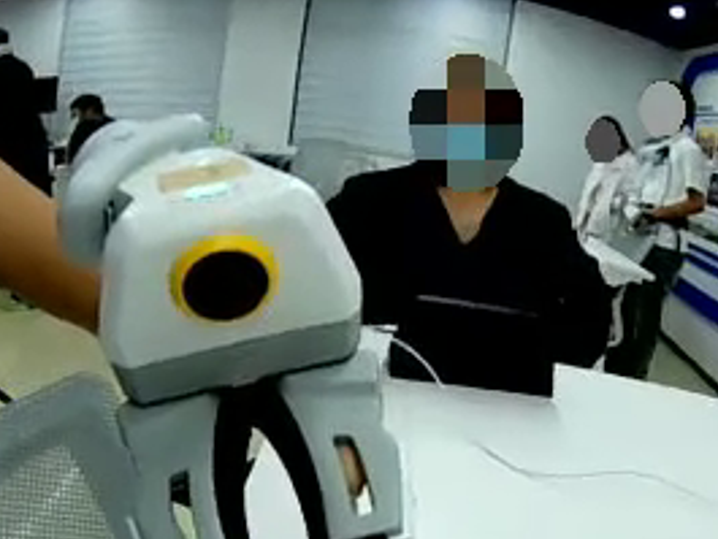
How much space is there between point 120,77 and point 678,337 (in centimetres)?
517.5

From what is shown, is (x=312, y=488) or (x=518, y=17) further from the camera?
(x=518, y=17)

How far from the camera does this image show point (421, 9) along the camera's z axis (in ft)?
14.981

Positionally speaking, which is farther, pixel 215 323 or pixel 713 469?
pixel 713 469

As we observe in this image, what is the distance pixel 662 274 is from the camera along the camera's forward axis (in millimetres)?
2408

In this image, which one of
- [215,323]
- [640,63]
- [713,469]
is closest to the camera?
[215,323]

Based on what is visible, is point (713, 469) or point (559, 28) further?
point (559, 28)

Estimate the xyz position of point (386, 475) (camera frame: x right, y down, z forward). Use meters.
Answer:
(0.008, 0.057, 0.152)

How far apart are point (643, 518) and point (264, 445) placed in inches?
15.33

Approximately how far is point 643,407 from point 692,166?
2061 mm

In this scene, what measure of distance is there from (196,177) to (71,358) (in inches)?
104.99

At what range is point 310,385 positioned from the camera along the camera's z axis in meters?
0.174

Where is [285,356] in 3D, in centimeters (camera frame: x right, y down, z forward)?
(-2.2, 2.6, 17.0)

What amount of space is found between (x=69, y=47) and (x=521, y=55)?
4.048 m

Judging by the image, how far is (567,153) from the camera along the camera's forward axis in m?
4.645

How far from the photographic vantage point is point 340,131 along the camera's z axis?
4836 millimetres

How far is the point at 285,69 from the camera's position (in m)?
4.718

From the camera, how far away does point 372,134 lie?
481.4 cm

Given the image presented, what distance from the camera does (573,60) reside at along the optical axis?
449.2 cm

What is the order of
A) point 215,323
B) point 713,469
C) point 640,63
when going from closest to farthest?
1. point 215,323
2. point 713,469
3. point 640,63

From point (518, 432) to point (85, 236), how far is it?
22.70 inches

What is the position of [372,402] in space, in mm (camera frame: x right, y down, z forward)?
(4, 40, 170)

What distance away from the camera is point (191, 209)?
14.0cm
